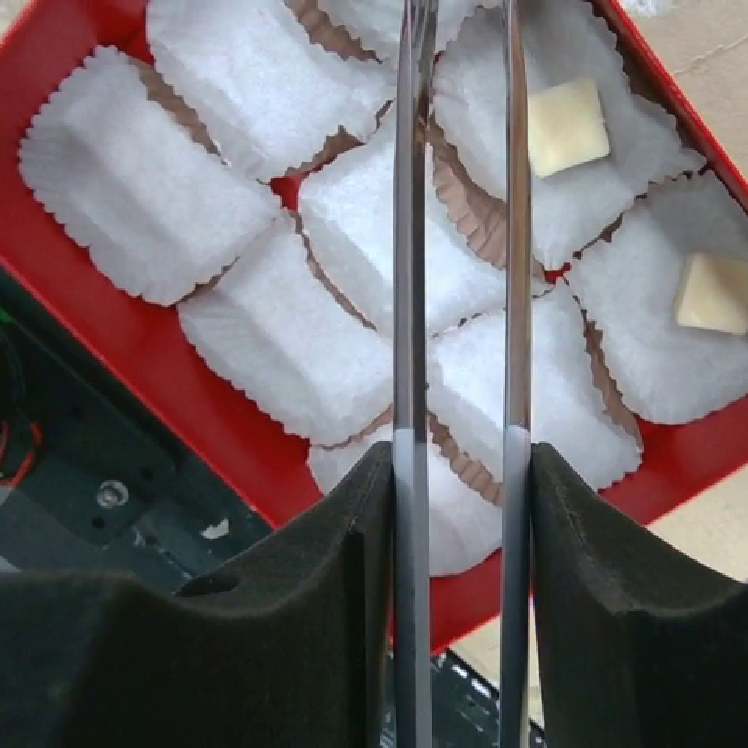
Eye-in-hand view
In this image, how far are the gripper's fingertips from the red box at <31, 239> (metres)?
0.189
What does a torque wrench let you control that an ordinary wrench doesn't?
It lets you tighten a bolt or nut to a specific torque.
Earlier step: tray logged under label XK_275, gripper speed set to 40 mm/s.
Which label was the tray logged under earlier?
The tray was logged under label XK_275.
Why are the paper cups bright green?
They aren't green; they're white.
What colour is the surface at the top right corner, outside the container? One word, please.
Beige
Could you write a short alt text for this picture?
Metal gripper fingers reach over a red box lined with white paper cups, two of which hold pale yellow cubes.
